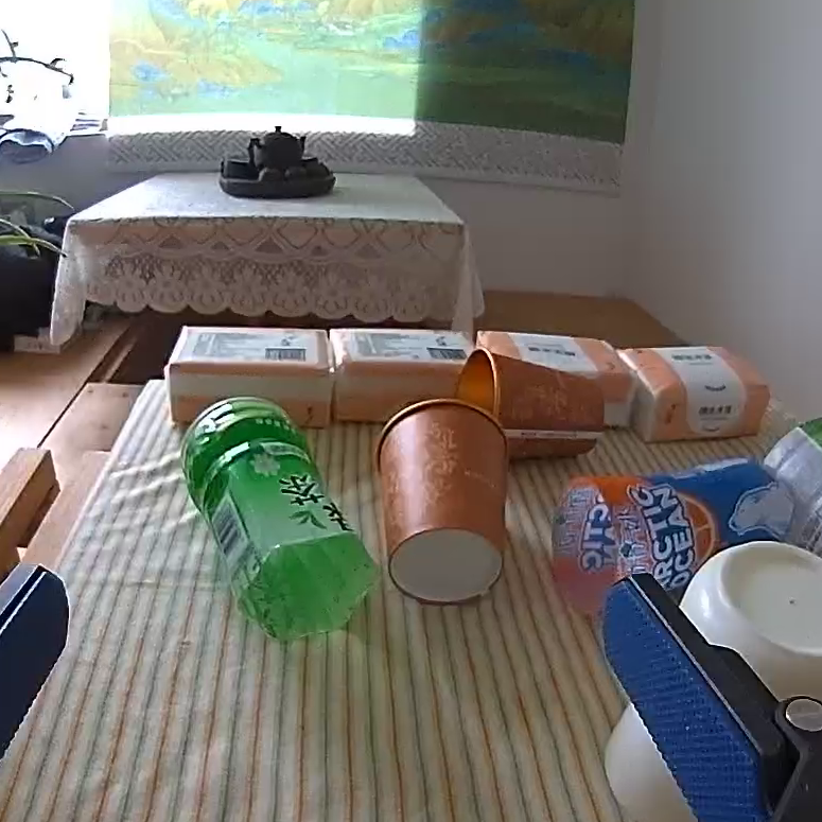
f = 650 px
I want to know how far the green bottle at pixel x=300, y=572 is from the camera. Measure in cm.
Approximately 25.6 centimetres.
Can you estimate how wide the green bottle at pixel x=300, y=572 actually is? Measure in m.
Approximately 0.053 metres.
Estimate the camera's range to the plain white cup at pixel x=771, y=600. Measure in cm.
Approximately 16.5 centimetres.
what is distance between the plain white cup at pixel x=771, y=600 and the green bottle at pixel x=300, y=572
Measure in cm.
Approximately 17.8 centimetres.
